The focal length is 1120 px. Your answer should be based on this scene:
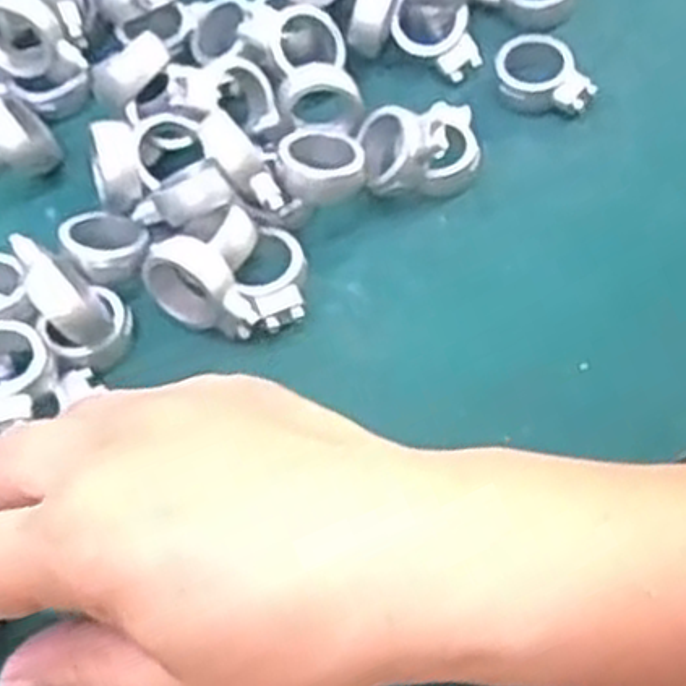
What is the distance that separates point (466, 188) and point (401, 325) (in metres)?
0.054

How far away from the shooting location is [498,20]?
39.5cm

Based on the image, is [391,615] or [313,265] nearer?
[391,615]

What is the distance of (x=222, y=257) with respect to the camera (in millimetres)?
326

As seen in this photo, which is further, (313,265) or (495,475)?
(313,265)

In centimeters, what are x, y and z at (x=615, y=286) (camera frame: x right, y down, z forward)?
(8.1, -1.7, 32.7)

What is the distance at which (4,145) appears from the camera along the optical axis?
1.193 feet

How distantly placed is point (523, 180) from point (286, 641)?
185mm

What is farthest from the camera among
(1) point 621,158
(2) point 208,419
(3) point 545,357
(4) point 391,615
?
(1) point 621,158

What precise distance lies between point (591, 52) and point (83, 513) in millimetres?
241

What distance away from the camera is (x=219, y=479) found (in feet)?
0.768

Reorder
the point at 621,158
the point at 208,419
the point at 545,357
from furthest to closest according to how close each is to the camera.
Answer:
the point at 621,158 → the point at 545,357 → the point at 208,419

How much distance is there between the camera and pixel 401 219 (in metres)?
0.353

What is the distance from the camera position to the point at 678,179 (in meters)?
0.349

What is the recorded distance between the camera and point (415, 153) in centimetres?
34.0

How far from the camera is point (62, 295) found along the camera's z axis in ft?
1.037

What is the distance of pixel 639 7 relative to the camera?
0.388 m

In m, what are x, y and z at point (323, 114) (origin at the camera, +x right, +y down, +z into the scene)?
(-0.005, -0.071, 0.367)

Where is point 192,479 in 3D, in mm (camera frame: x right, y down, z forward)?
(-31, 28, 234)

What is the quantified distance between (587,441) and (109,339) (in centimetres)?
13.8

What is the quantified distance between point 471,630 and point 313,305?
13.7cm

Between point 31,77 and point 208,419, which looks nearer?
point 208,419
